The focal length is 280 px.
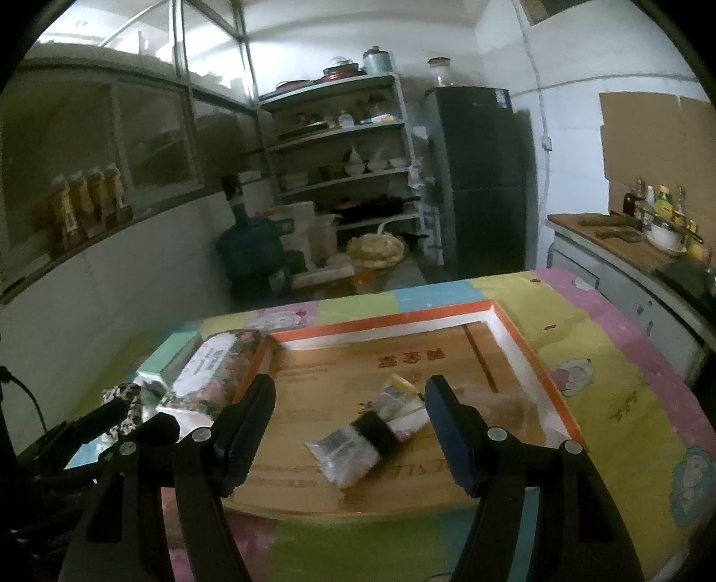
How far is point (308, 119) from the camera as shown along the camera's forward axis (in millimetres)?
1822

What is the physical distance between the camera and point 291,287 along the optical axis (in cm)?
108.3

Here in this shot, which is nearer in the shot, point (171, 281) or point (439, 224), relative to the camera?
point (171, 281)

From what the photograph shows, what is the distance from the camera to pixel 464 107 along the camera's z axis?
1311mm

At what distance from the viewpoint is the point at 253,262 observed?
1.027 meters

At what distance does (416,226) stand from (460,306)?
1.795m

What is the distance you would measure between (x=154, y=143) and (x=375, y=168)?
1443 millimetres

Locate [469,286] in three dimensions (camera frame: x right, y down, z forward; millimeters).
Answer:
(190, -30, 421)

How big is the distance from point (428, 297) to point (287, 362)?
0.766ft

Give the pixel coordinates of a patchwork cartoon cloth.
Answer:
[627, 394]

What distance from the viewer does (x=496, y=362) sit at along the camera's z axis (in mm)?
261

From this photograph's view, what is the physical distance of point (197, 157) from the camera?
102.4 cm

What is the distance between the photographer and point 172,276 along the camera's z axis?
73.3cm

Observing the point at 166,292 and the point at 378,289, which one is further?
the point at 378,289

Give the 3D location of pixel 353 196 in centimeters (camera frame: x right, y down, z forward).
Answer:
(0.6, -86.2, 206.8)

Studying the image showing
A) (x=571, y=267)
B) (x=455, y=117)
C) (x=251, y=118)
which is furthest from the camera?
(x=251, y=118)

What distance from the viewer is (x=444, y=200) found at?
6.000 feet

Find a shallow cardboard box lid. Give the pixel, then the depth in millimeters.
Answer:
[514, 340], 258 millimeters

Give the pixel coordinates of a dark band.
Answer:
[367, 437]

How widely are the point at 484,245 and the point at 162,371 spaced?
2.026 m
